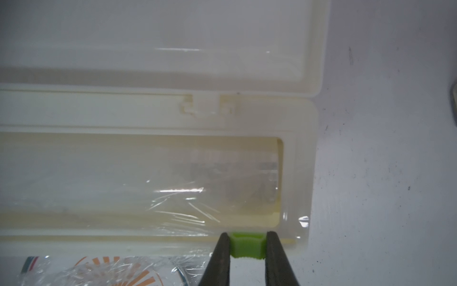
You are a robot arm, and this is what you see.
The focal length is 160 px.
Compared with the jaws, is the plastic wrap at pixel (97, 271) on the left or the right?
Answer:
Left, as far as I can tell.
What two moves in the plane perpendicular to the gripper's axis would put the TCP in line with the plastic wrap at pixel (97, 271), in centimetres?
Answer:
Shift 15.6 cm left and 11.0 cm down.
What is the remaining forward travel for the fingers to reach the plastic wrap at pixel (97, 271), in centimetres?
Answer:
About 3.9 cm along the axis.
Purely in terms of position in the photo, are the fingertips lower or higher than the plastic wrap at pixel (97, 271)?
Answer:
In the photo, the fingertips appear higher than the plastic wrap at pixel (97, 271).
